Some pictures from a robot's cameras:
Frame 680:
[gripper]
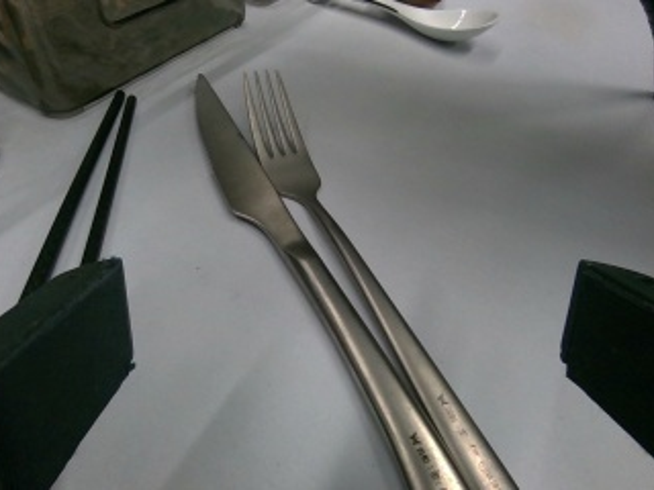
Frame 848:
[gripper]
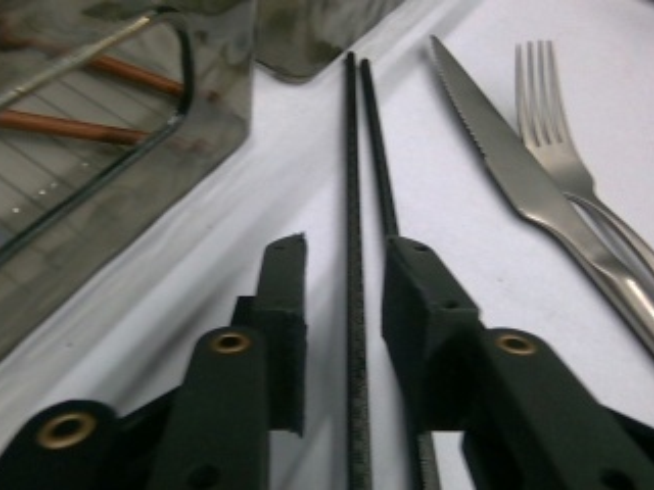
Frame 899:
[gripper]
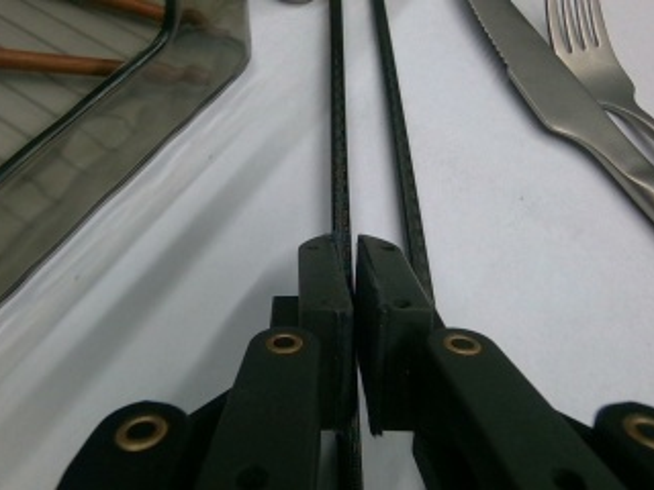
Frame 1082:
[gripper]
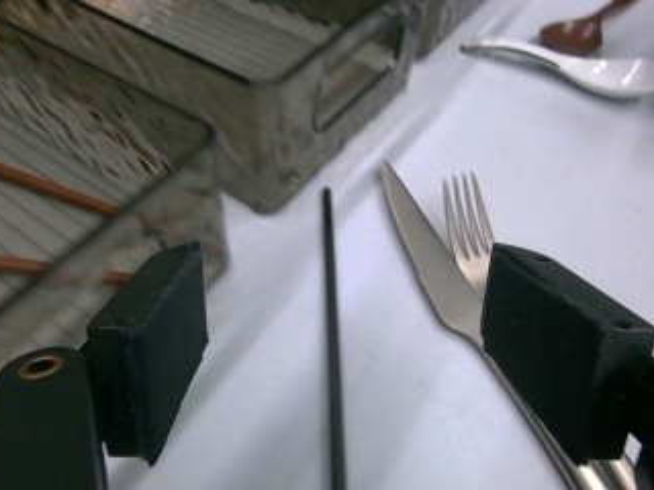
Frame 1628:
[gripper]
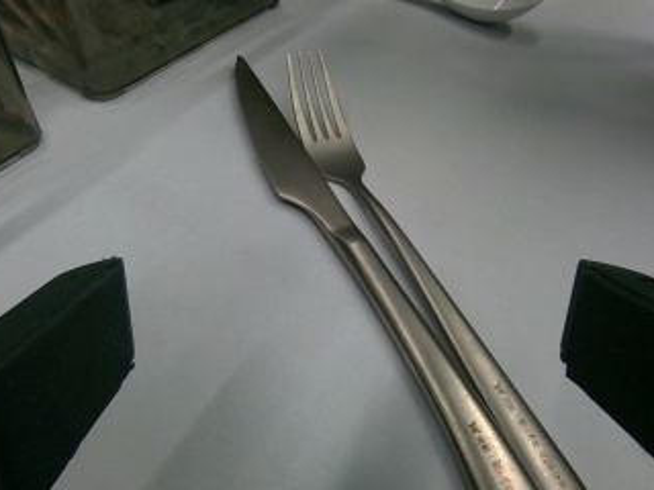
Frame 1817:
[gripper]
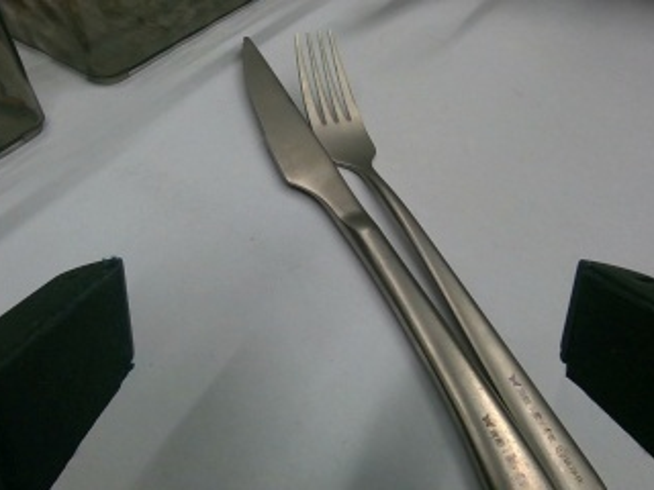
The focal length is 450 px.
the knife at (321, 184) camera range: 168mm
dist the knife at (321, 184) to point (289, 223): 21mm
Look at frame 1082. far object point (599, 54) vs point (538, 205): point (599, 54)
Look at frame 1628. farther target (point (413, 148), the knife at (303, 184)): point (413, 148)
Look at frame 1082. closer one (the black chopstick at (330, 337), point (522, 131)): the black chopstick at (330, 337)
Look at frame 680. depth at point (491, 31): 343mm
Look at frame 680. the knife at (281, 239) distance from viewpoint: 167mm
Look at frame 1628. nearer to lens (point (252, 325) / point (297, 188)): point (252, 325)
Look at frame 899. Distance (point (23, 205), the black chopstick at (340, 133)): 89mm
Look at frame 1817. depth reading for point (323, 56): 192mm
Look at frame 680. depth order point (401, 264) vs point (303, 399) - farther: point (401, 264)
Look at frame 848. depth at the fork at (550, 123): 181mm
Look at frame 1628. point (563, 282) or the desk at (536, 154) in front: point (563, 282)
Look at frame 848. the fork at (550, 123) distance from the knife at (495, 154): 32mm
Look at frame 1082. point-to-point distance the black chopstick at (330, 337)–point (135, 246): 90mm
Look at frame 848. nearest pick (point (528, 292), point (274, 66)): point (528, 292)
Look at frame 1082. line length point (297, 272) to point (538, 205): 139mm
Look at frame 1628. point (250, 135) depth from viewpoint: 197mm
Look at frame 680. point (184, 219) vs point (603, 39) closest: point (184, 219)
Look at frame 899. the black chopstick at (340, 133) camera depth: 141mm
